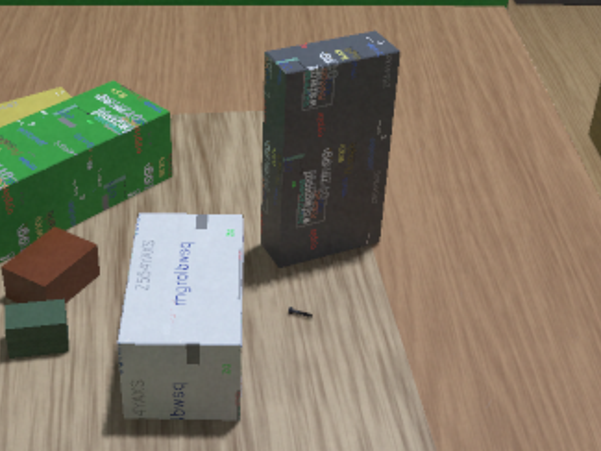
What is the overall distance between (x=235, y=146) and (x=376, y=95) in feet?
0.747

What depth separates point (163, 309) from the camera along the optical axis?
2.166 feet

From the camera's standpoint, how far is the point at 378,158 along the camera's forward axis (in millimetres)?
788

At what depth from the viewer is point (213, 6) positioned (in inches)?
47.09

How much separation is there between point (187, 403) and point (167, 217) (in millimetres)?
145

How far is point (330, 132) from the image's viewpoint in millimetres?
753

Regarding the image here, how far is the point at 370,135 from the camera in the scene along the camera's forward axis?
77.3 cm

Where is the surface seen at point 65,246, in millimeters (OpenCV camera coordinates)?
(-176, 16, 771)

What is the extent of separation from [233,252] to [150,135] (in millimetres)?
194

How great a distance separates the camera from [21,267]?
74.9 centimetres

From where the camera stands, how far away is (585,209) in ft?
2.923

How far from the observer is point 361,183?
2.610 feet

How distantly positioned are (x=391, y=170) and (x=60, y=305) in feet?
1.117

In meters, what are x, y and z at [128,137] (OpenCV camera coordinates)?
(-0.140, -0.072, 0.843)

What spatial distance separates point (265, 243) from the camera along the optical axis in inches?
32.35

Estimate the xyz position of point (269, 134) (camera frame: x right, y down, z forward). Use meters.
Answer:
(-0.023, -0.067, 0.761)
